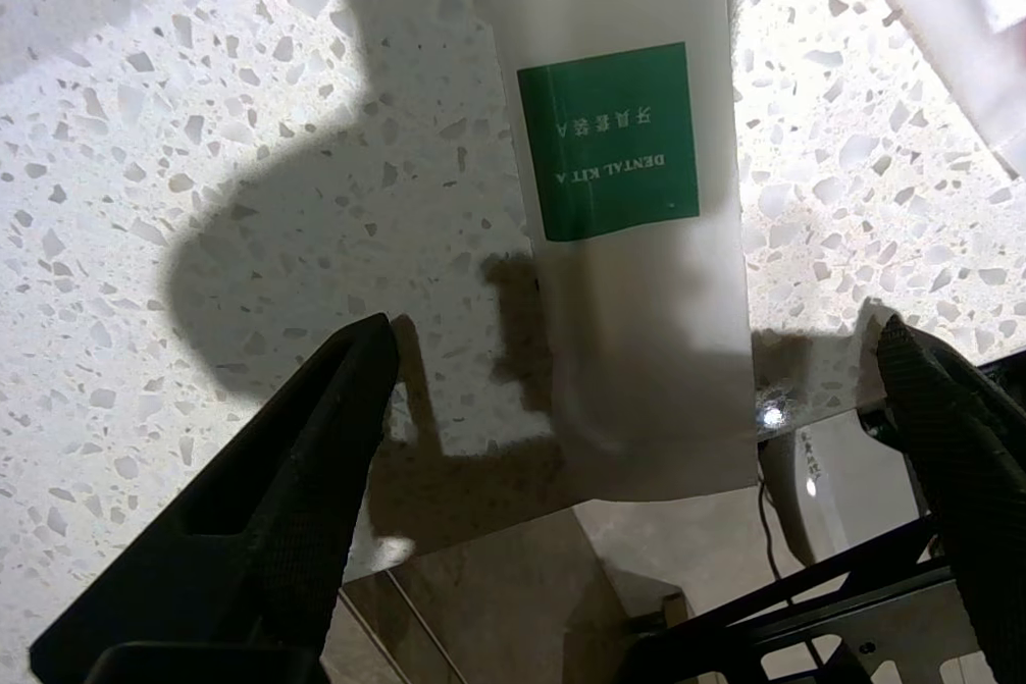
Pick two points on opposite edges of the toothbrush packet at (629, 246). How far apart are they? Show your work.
True size ≈ 3.9 cm
Endpoints: (535, 252), (742, 239)
Size in the image = √((742 − 535)² + (252 − 239)²) = 207 px
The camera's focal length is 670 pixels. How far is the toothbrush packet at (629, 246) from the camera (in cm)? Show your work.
Distance = focal length × true size / size in the image = 670 × 3.9 / 207 = 12.6 cm
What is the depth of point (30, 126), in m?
0.119
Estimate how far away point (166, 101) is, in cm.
11.7
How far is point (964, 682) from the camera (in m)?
0.269
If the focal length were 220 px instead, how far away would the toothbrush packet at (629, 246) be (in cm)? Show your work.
Distance = focal length × true size / size in the image = 220 × 3.9 / 207 = 4.1 cm
